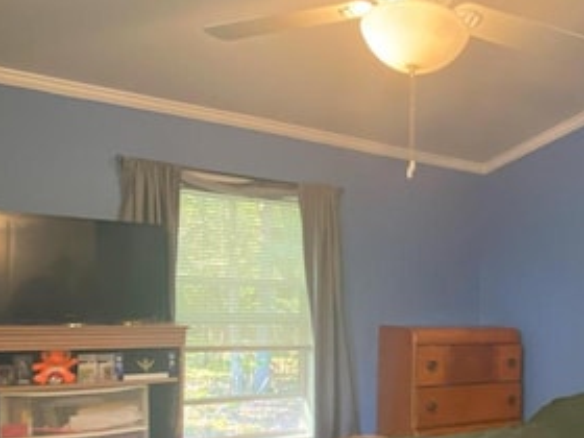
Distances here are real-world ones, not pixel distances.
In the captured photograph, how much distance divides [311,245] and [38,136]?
1.47 m

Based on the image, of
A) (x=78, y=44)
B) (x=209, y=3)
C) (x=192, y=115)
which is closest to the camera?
(x=209, y=3)

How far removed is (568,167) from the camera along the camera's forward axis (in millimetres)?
3103

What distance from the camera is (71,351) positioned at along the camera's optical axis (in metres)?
2.63

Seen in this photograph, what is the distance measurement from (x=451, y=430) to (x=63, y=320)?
2177 mm

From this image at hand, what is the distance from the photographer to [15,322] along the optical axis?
2.70m

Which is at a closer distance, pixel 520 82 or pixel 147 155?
pixel 520 82

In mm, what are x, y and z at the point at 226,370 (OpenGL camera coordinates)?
(-367, -936, -3285)

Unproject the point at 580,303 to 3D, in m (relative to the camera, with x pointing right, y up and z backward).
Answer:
(1.73, -0.49, -2.85)

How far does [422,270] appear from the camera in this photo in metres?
3.71

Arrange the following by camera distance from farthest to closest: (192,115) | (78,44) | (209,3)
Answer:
1. (192,115)
2. (78,44)
3. (209,3)

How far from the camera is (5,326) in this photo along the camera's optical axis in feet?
8.35

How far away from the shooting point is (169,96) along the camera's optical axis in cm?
333

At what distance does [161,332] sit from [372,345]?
1.42m

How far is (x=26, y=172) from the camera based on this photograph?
3167 mm

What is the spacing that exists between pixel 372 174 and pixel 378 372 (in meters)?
1.35

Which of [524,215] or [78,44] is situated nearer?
[78,44]

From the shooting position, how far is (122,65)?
301 centimetres

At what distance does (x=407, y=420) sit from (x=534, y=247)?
4.70 feet

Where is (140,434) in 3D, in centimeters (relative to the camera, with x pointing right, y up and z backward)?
(-70, -106, -265)

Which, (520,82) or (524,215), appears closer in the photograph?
(520,82)

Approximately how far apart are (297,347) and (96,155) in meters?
1.51

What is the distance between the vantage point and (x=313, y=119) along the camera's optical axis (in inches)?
135
